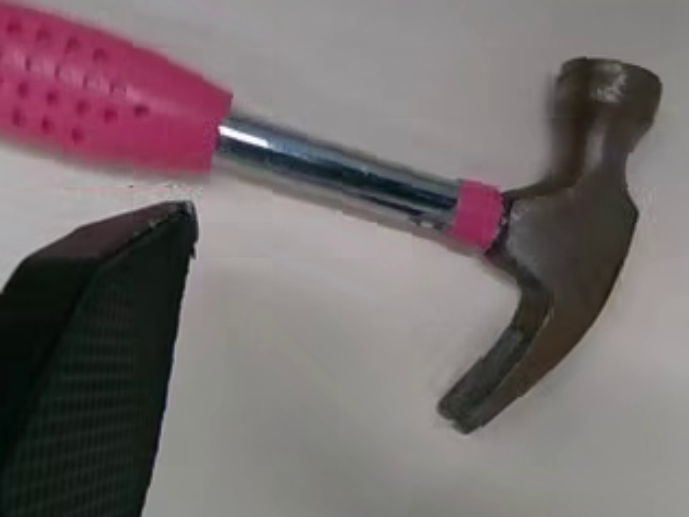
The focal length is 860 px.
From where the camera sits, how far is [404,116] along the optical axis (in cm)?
15.8

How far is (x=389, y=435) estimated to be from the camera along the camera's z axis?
0.516 ft

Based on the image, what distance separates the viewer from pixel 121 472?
0.08 metres

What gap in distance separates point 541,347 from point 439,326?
0.02 meters

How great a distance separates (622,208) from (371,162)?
48 millimetres

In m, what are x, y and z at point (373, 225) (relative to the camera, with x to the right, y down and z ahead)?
(0.006, -0.006, 0.158)

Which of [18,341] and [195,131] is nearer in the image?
[18,341]

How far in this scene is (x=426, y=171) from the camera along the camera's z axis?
0.523 feet

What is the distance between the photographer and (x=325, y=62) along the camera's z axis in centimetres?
15.5

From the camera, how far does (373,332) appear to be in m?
0.16

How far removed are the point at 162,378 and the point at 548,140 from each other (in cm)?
9.7

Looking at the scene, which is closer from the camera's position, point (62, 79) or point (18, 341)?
point (18, 341)

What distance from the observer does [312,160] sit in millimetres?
149

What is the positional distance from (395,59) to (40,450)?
110 millimetres

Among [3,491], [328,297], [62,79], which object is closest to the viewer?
[3,491]

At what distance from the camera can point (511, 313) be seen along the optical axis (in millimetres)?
163

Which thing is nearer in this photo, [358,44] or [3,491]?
[3,491]

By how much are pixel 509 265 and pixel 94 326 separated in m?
0.10

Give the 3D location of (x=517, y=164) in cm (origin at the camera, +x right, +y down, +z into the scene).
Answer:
(3.4, -1.8, 16.2)

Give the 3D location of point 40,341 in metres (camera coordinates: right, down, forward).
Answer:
(-0.023, 0.006, 0.068)

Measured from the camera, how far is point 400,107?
0.16m

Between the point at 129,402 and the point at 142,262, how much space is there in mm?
13

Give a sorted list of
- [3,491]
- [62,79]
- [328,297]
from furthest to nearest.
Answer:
[328,297] → [62,79] → [3,491]
